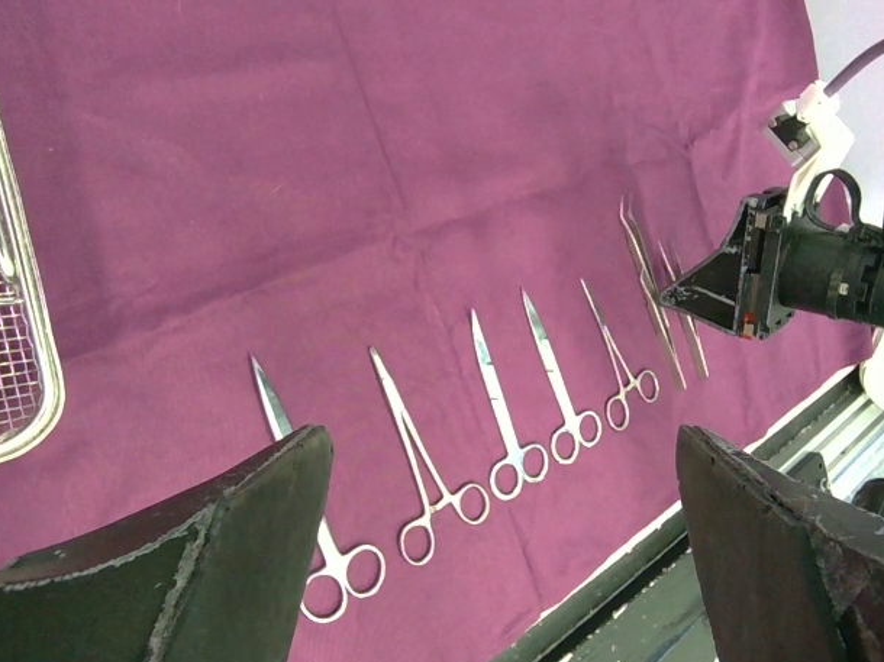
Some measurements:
What is the separation between the fingertips and the instrument at pixel (334, 571) in centimetres? Round it.
26 cm.
